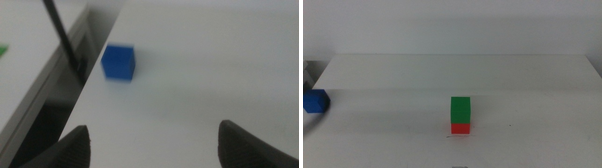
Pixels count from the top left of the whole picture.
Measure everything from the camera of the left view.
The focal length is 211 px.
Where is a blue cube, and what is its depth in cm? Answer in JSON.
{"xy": [118, 62], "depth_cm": 36.8}
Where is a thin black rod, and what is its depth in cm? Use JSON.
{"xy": [61, 32], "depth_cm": 44.7}
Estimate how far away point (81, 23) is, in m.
0.595
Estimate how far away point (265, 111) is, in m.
0.355
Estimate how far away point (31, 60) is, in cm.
43.3
